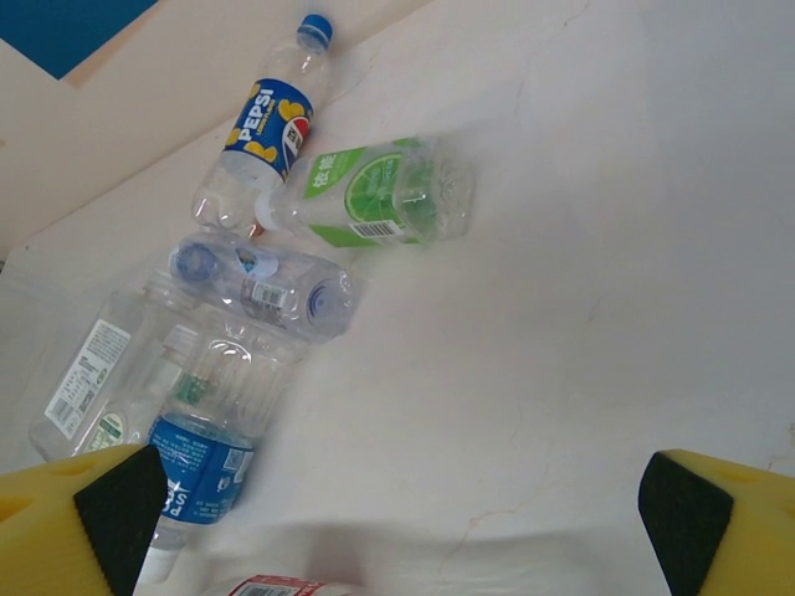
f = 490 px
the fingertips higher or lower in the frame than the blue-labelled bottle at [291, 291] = Lower.
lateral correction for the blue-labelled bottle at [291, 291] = Left.
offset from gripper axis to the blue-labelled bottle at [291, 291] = The gripper should go 3 inches to the left and 2 inches down.
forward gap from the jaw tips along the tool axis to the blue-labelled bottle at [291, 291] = 8 inches.
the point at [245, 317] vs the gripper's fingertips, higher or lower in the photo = Higher.
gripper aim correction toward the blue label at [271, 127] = 4 inches to the left and 1 inch up.
